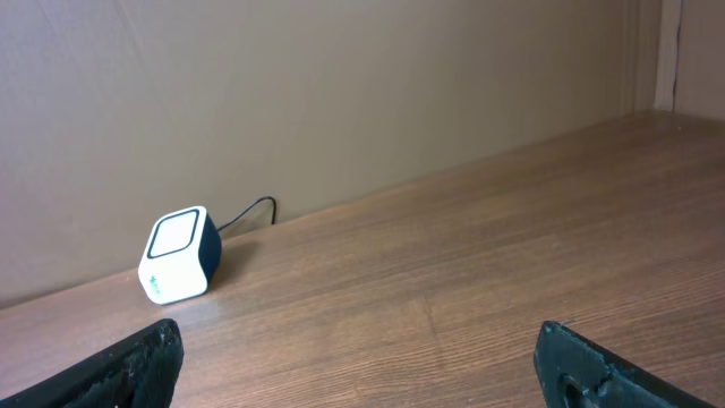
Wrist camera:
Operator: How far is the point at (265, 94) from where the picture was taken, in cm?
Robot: 56.2 cm.
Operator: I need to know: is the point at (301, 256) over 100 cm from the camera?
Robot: No.
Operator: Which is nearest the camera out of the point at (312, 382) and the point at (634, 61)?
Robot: The point at (312, 382).
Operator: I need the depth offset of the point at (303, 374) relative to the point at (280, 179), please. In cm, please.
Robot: -29.3 cm.
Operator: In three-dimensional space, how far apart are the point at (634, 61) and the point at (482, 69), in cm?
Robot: 25.4 cm.
